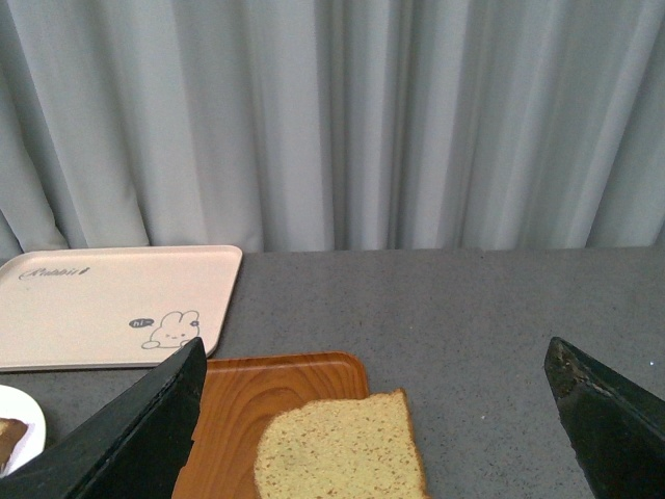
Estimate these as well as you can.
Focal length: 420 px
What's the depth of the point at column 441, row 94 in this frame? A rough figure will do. 0.61 metres
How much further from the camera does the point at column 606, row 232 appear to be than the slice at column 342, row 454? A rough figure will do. 0.38 metres
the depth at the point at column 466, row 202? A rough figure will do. 0.72 metres
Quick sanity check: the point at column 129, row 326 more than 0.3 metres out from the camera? yes
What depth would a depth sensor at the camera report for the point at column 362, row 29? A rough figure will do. 0.57 metres
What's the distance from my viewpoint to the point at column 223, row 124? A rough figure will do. 0.61 metres
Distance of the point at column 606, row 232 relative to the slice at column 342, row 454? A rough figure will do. 0.65 metres
